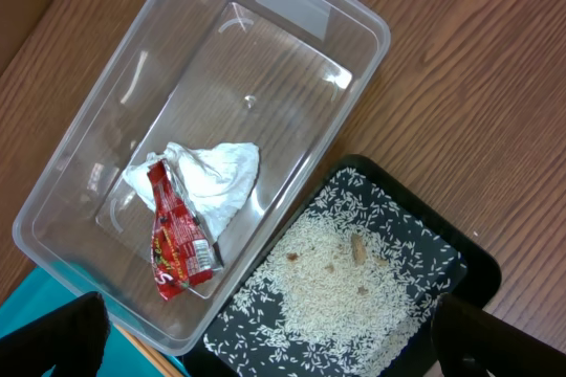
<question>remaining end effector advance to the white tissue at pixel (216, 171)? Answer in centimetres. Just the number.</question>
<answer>25.1</answer>
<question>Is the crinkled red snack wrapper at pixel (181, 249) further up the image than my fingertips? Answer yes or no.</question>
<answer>Yes.</answer>
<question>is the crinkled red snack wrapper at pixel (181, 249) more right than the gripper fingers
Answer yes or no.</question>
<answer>No.</answer>
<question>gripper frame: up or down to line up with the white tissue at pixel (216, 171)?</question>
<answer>down</answer>
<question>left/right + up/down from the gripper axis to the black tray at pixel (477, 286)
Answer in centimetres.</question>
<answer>19.9 right / 14.9 down</answer>
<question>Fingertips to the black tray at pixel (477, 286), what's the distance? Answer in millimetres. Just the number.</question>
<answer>309</answer>
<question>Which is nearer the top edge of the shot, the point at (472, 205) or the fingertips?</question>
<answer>The point at (472, 205).</answer>
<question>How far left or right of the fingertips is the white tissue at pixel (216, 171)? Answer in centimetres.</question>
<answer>5.5 left</answer>
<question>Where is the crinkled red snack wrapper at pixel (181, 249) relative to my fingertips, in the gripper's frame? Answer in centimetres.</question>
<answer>8.8 left / 12.8 down / 21.2 forward</answer>
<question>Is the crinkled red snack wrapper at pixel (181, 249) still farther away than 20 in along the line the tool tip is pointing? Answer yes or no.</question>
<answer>No.</answer>
